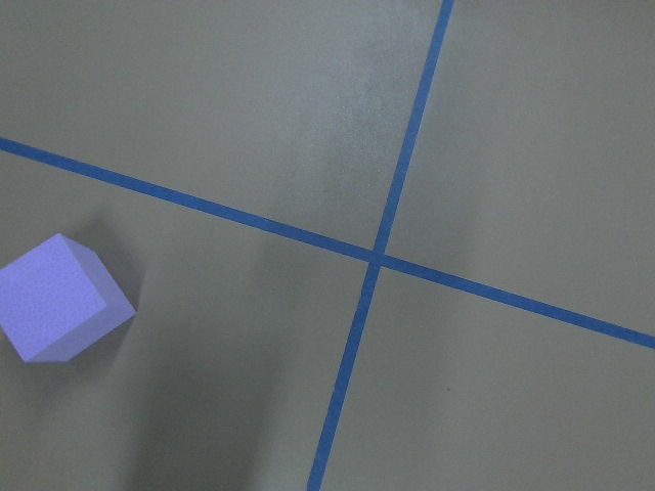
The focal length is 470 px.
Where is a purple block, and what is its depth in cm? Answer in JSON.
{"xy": [62, 301], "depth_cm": 30.3}
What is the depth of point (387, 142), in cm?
41.0
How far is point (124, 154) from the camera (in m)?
0.391
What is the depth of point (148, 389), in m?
0.355
